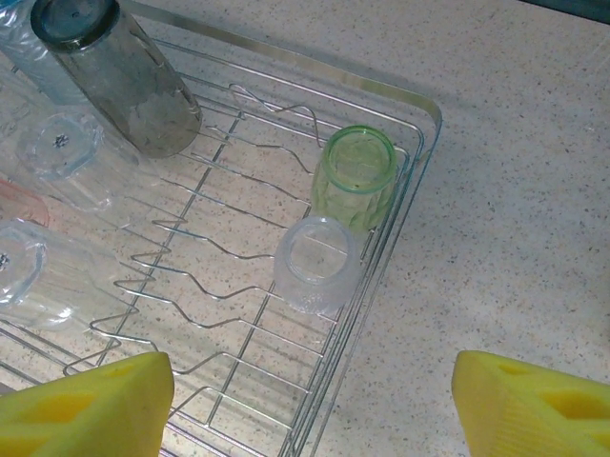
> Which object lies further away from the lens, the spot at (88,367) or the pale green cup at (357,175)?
The spot at (88,367) is farther.
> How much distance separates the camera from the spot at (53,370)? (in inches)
It's roughly 13.4 in from the lens.
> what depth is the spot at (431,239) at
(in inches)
14.2 in, roughly.
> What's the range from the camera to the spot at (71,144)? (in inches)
Somewhere near 11.2 in.
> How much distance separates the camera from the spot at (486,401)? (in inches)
Its depth is about 3.0 in.
